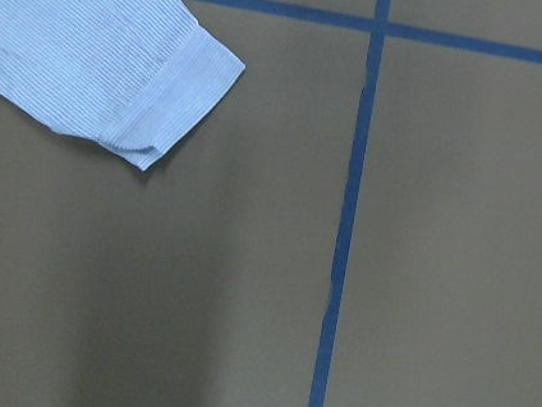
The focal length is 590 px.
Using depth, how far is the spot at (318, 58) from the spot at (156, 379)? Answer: 0.245 m
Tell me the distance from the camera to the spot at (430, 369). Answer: 0.397 m
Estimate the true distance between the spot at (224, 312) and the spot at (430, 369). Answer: 0.145 m
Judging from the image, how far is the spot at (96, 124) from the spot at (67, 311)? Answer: 0.126 m
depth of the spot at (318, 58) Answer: 0.414 m
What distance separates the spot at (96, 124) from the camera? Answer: 0.410 m
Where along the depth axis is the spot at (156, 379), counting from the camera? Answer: 0.403 m
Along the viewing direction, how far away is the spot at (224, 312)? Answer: 0.405 m
